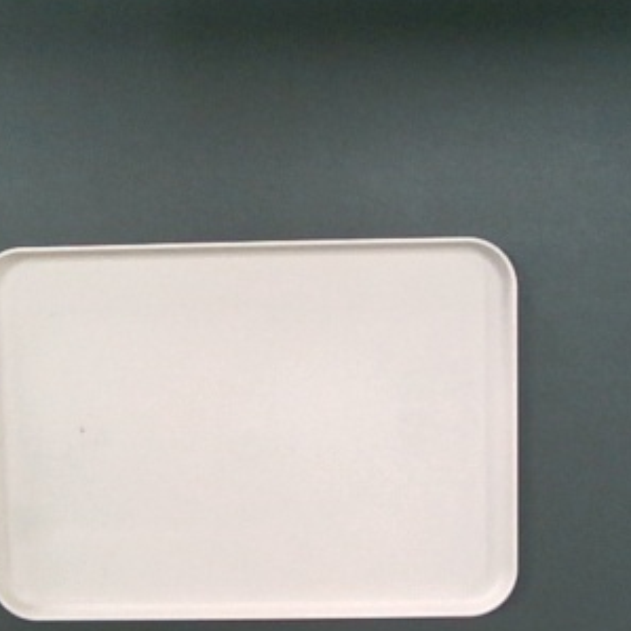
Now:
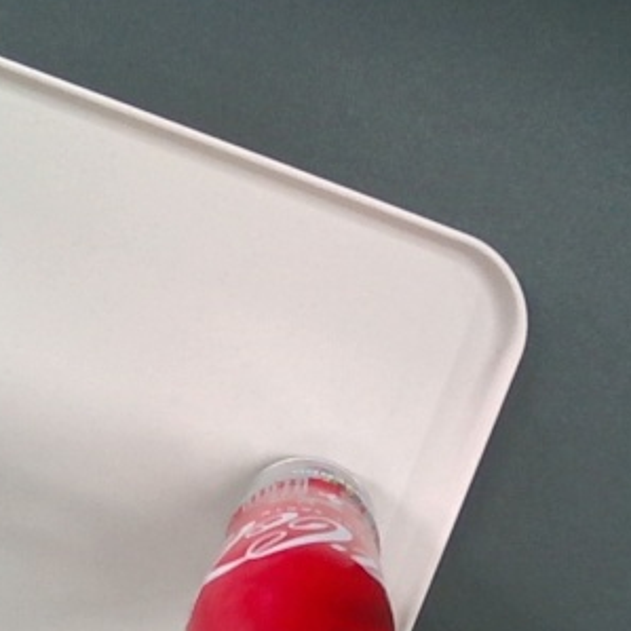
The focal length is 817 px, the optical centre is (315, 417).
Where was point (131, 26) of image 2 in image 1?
[254, 205]
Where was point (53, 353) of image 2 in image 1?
[275, 377]
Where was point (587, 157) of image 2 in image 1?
[500, 177]
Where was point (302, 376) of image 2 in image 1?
[402, 340]
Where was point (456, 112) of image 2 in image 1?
[428, 182]
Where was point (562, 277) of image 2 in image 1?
[512, 240]
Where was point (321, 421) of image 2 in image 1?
[420, 359]
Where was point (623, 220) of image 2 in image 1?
[531, 200]
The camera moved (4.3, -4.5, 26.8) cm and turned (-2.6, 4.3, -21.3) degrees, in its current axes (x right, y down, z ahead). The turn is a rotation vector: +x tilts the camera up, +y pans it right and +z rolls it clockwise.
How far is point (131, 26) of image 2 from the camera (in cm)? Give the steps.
Same point in image 1: (254, 205)
Lens distortion: small
Corrected for the turn = (254, 205) rotated by (2.6, -4.3, 21.3) degrees = (282, 145)
Disparity in x = 282 - 131 = 151 px
Pixels from centre = 282 - 315 = -33 px
Depth = (focal length · move right - pixels from centre · move ahead) / disparity = (817 · 4.3 - (-33) · 26.8) / 151 = (3513.1 - (-884.4)) / 151 = 4397.5 / 151 = 29.1 cm
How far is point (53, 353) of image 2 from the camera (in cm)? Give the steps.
Same point in image 1: (275, 377)
Lens distortion: small
Corrected for the turn = (275, 377) rotated by (2.6, -4.3, 21.3) degrees = (239, 317)
Disparity in x = 239 - 53 = 186 px
Pixels from centre = 239 - 315 = -76 px
Depth = (focal length · move right - pixels from centre · move ahead) / disparity = (817 · 4.3 - (-76) · 26.8) / 186 = (3513.1 - (-2036.8)) / 186 = 5549.9 / 186 = 29.8 cm
